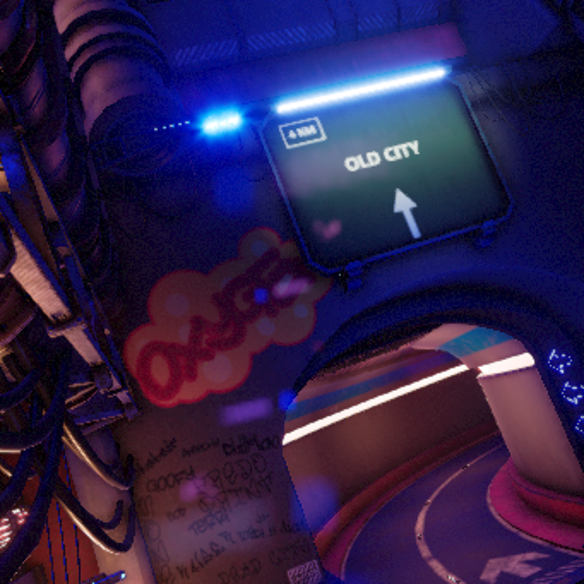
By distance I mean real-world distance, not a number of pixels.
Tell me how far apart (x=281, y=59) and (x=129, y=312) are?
1239 cm

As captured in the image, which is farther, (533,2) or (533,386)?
(533,386)

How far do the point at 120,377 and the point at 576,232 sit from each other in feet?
57.1

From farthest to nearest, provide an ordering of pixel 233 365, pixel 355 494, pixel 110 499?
pixel 355 494 > pixel 233 365 > pixel 110 499

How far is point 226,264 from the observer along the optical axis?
56.6ft

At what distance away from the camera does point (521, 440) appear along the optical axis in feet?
97.4

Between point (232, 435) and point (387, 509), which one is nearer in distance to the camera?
point (232, 435)

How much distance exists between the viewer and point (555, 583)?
20.4 meters

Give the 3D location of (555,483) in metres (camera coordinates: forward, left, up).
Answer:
(27.14, -13.16, -9.67)

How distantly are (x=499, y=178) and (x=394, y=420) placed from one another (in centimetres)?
4101

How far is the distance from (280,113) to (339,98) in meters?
2.20

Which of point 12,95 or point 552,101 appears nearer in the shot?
point 12,95

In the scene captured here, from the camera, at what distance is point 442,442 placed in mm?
59029

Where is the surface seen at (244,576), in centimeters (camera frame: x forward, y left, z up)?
(1458, 135, -795)

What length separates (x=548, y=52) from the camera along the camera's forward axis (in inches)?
867

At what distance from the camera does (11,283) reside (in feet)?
15.8

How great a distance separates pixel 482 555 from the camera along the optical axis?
2605cm

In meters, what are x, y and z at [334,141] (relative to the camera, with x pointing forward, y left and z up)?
(18.66, -1.38, 4.88)

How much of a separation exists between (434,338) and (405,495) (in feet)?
72.3

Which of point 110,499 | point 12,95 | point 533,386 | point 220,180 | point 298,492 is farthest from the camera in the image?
point 298,492

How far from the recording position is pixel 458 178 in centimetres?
1923

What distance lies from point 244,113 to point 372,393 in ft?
128

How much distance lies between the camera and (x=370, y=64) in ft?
76.4
